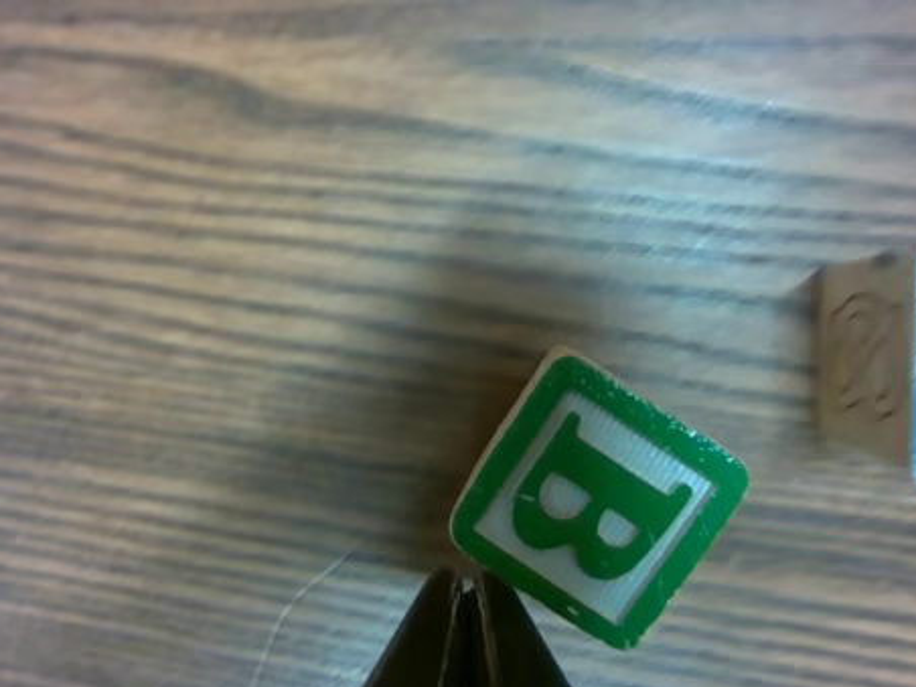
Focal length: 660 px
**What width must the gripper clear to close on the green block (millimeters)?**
Approx. 31 mm

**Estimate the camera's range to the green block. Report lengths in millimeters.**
Approx. 85 mm

